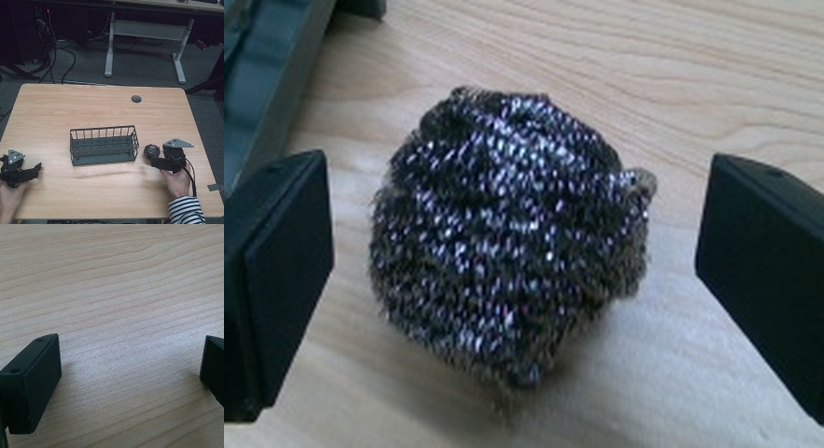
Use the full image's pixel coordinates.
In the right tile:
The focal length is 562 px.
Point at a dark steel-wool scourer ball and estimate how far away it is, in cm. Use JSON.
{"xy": [511, 230], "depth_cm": 10.7}
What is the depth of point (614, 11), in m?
0.195
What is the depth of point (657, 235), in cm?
15.1
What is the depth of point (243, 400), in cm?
6.6
